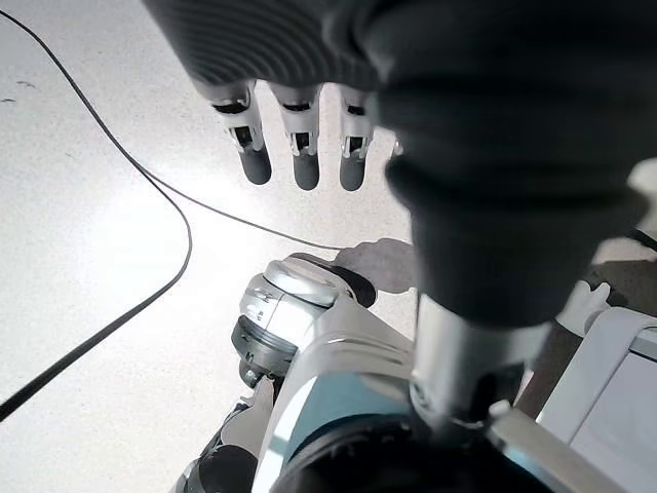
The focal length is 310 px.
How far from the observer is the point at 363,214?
643 millimetres

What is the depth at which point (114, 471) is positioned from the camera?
64.5 centimetres

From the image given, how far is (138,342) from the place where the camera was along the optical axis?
2.037 feet

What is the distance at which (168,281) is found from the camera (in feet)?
2.025

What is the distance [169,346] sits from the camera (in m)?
0.620

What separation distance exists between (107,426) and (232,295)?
365mm

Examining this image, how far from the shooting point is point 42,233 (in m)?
0.616

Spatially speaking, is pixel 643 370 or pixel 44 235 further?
pixel 44 235

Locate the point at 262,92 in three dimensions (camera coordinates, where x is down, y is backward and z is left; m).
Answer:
(-0.342, -0.594, 0.114)

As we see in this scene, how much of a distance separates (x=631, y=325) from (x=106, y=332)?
3.017 feet

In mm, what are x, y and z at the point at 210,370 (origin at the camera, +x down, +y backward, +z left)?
(190, -620, 221)

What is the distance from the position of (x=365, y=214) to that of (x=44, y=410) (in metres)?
0.758

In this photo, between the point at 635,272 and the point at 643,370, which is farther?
the point at 635,272

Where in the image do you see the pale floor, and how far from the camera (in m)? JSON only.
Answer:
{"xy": [92, 204], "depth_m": 0.610}

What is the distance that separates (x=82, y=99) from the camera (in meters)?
0.590

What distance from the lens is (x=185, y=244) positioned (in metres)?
0.614

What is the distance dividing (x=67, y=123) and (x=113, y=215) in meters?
0.188
